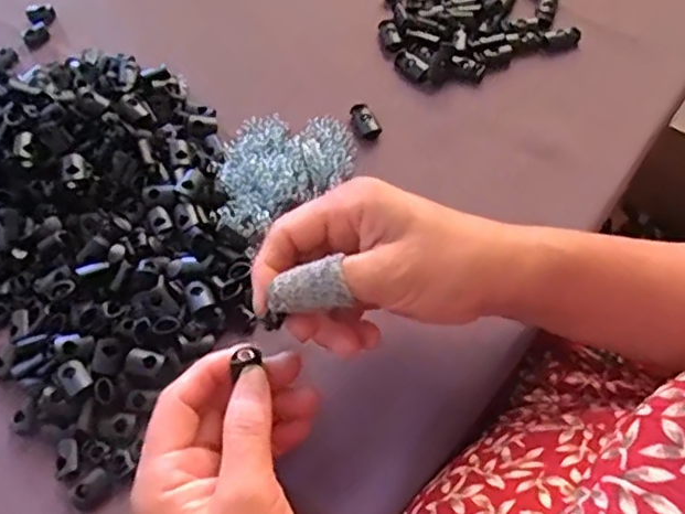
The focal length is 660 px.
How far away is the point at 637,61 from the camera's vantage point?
1.551 ft

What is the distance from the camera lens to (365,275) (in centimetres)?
29.3

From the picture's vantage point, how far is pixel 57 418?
0.356 m

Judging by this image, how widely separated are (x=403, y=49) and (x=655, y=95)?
18.5cm

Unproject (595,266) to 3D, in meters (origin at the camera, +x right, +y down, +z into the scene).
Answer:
(0.121, 0.004, 0.309)

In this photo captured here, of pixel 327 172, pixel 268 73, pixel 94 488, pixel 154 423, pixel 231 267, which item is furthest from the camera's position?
pixel 268 73

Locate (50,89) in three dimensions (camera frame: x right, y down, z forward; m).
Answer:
(-0.198, -0.113, 0.452)

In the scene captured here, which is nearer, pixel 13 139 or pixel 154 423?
pixel 154 423

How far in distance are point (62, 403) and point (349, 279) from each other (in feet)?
0.582

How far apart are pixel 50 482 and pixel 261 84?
1.286 feet

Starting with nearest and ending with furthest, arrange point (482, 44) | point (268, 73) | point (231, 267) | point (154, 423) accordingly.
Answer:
point (154, 423)
point (231, 267)
point (482, 44)
point (268, 73)

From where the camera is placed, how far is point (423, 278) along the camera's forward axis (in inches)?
11.55

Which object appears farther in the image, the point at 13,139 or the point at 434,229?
the point at 13,139

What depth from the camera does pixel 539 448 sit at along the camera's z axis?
0.305m

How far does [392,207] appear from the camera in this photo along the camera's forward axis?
0.303 metres

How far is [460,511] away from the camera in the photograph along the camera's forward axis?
0.290 metres

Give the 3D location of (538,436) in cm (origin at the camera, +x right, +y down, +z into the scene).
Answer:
(9.4, 8.6, 31.1)

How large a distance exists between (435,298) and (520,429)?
0.088 meters

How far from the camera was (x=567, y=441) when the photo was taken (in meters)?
0.306

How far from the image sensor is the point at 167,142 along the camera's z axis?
44.9 cm

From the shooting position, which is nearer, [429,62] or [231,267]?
[231,267]

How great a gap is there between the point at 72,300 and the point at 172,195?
87 millimetres

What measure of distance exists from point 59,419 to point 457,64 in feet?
1.145
